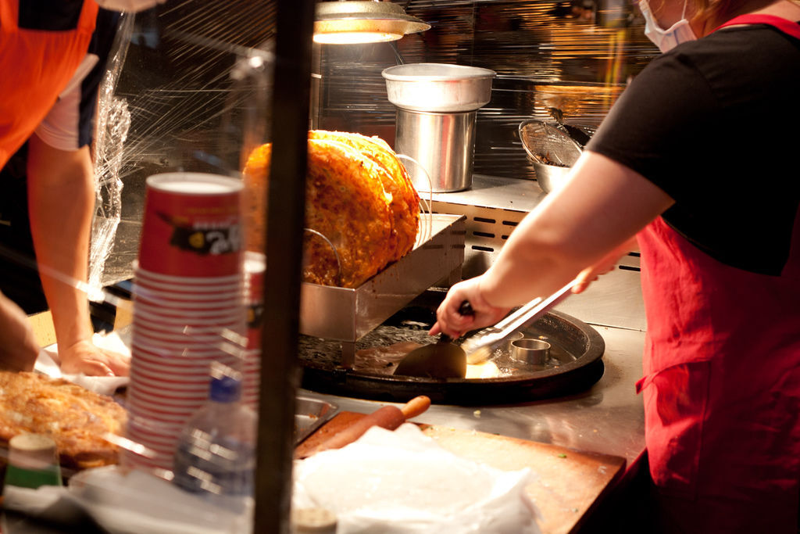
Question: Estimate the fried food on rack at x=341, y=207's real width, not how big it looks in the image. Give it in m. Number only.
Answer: 0.30

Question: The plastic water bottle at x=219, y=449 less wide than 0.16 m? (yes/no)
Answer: Yes.

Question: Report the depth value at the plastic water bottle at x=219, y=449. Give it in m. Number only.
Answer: 1.23

